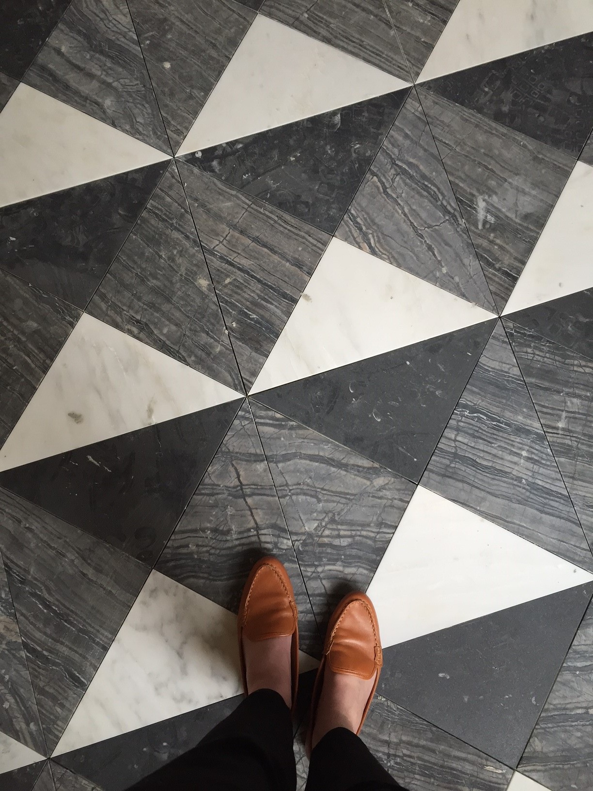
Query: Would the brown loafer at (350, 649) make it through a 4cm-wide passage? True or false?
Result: false
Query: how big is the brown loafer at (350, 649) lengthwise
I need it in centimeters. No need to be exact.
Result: 24cm
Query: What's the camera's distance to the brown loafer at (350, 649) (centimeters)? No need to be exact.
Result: 105cm
